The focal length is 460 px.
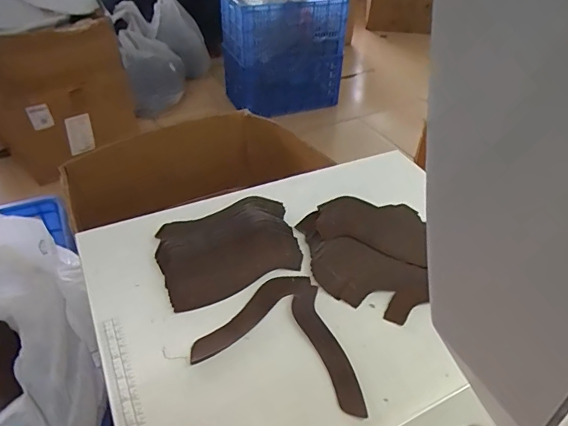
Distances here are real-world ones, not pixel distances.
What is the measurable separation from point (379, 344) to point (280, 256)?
6.23 inches

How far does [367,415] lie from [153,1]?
7.879 ft

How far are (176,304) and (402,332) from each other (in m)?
0.255

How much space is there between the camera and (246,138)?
111.7 cm

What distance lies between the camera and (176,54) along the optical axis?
2.374m

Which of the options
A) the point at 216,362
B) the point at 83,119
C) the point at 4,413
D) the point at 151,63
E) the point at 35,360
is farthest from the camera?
the point at 151,63

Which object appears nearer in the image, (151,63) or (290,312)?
(290,312)

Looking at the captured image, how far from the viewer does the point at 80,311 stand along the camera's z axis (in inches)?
25.01

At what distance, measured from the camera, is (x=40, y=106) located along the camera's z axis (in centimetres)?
165.4

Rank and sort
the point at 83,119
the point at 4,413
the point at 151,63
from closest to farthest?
the point at 4,413
the point at 83,119
the point at 151,63

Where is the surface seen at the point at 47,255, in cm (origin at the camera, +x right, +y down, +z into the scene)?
(-37.6, 6.7, 72.9)

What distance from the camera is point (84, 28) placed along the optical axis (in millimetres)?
1632

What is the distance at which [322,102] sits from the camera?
102.71 inches

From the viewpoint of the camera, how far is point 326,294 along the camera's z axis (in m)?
0.541

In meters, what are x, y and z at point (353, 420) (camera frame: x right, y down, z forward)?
(0.065, 0.194, 0.428)

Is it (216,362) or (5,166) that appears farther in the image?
(5,166)

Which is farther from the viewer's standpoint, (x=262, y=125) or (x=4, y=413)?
(x=262, y=125)

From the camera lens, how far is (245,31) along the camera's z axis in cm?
215.2

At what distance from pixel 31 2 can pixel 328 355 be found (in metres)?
1.740

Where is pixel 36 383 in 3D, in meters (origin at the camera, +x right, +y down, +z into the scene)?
(-0.318, 0.220, 0.591)

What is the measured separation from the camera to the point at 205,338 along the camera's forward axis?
1.610 ft

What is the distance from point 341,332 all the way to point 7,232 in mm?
532

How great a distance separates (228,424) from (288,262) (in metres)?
0.209
